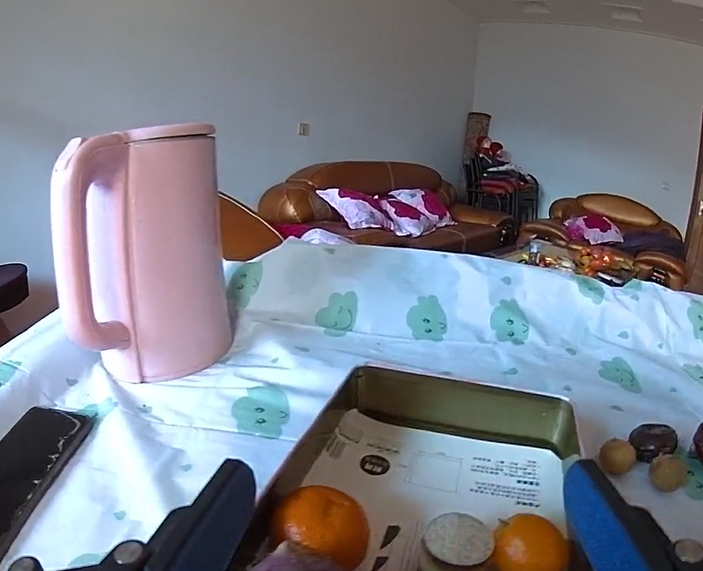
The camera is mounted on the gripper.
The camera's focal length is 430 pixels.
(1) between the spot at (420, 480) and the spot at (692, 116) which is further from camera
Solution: The spot at (692, 116).
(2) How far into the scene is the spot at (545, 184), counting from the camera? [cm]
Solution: 418 centimeters.
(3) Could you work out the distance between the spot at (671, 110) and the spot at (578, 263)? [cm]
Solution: 283 centimeters.
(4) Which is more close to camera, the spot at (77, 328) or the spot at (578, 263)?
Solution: The spot at (77, 328).
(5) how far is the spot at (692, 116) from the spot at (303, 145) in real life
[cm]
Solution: 377 centimeters.
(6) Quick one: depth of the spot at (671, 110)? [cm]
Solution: 313 centimeters.
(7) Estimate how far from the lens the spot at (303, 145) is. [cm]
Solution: 297 centimeters.
